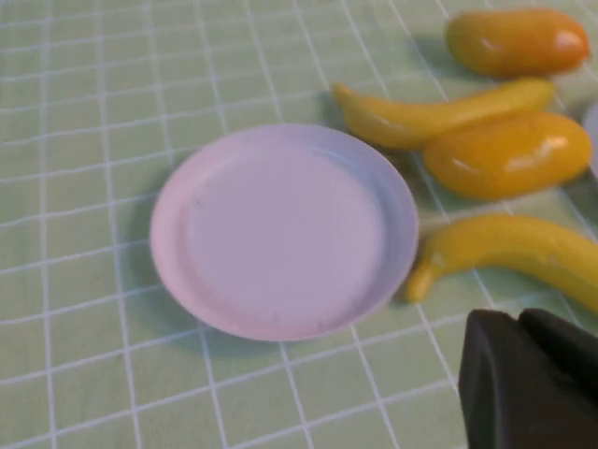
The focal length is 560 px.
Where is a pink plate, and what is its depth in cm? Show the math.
Position in the image: (282, 230)
Opposite edges: (149, 232), (418, 232)
Size in the image = 418 - 149 = 269 px
Real size: about 18.9 cm
Distance from the camera = focal length * real size / size in the image = 560 * 18.9 / 269 = 39.3 cm
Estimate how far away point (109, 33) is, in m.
0.549
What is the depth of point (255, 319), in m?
0.376
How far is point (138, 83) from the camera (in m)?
0.509
